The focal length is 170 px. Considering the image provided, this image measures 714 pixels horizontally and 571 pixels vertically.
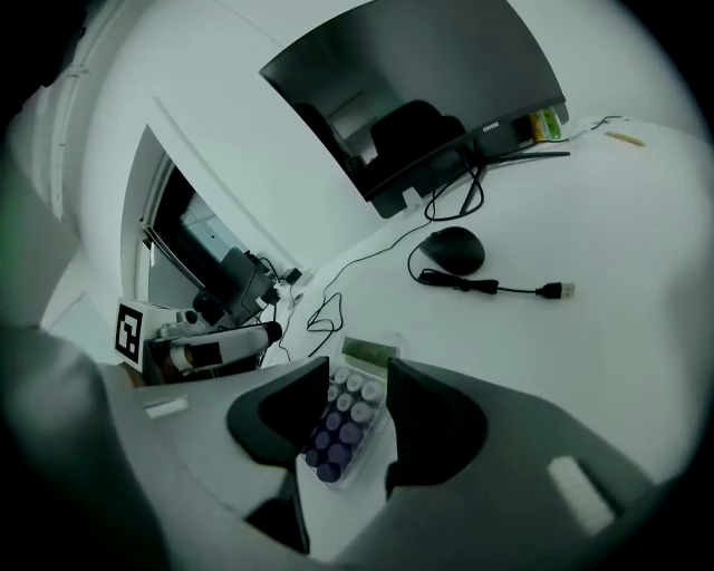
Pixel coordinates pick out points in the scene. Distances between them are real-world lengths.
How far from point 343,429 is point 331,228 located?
1.807 feet

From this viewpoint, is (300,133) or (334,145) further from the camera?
(300,133)

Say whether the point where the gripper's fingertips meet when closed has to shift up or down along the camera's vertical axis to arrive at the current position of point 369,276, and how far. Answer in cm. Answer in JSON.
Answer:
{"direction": "up", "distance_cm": 6.4}

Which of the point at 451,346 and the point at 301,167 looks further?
the point at 301,167

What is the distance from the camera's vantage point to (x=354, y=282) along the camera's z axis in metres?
0.347

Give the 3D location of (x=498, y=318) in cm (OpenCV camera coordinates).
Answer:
(13.2, 3.4, 13.0)

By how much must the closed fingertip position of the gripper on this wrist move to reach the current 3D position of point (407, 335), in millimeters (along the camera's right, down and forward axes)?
(65, 8, 78)

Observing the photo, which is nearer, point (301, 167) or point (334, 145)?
point (334, 145)

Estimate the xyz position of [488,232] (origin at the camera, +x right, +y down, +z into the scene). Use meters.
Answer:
(0.192, -0.072, 0.206)

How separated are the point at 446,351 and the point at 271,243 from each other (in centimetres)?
63.6

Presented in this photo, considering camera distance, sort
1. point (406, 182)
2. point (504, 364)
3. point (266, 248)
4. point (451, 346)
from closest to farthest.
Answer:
point (504, 364)
point (451, 346)
point (406, 182)
point (266, 248)

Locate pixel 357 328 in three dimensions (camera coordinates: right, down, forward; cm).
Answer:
(0.0, 6.9, 24.5)

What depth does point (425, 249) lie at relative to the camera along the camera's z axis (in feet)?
0.808

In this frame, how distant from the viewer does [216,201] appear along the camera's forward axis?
479mm

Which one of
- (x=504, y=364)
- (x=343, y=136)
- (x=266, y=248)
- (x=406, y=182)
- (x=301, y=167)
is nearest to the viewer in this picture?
(x=504, y=364)

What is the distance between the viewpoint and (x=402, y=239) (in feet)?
1.156

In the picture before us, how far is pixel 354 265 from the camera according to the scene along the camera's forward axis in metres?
0.406

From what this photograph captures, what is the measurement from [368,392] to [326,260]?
0.532 m

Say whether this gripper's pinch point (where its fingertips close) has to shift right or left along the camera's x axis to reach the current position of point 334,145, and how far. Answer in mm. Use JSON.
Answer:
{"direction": "left", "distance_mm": 36}

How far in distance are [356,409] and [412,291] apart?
6.34 inches

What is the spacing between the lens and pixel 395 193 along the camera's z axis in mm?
398

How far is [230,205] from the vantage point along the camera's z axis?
495mm

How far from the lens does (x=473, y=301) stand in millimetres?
158

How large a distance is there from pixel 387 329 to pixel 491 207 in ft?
0.891

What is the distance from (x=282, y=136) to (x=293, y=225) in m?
0.299

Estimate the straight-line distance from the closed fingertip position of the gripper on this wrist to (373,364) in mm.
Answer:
64

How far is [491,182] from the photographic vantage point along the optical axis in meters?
0.282
